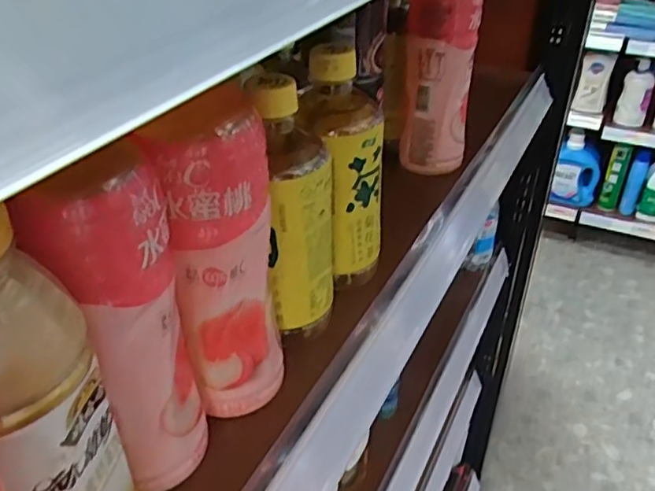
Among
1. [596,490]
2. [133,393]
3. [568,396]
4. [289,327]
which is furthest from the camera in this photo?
[568,396]

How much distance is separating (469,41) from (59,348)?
1.494 feet

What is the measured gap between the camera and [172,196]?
279 mm

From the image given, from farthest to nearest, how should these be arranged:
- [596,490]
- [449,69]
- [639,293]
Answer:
[639,293] → [596,490] → [449,69]

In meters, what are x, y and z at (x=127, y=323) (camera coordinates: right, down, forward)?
(-0.085, 0.033, 0.258)

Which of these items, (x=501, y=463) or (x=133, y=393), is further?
(x=501, y=463)

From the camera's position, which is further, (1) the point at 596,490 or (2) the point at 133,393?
(1) the point at 596,490

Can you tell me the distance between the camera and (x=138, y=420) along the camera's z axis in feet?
0.961

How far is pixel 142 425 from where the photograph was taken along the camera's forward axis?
0.969 feet

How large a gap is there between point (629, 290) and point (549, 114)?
130.2cm

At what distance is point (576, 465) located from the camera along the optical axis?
1.528m

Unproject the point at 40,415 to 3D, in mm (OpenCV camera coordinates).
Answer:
(-98, 58, 208)

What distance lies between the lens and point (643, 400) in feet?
5.634

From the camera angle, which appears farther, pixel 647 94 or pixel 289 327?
pixel 647 94

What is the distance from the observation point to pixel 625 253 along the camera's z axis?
6.937ft

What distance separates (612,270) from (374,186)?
1.899 metres

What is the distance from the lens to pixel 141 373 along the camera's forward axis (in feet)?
0.918

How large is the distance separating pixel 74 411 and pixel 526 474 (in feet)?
4.960

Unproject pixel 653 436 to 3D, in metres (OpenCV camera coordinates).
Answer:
(0.823, 0.483, 1.558)

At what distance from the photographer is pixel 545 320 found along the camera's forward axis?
73.85 inches

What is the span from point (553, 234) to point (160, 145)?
216.9cm

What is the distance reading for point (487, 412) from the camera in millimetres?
1324

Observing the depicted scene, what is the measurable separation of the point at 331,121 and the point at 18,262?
0.784 feet
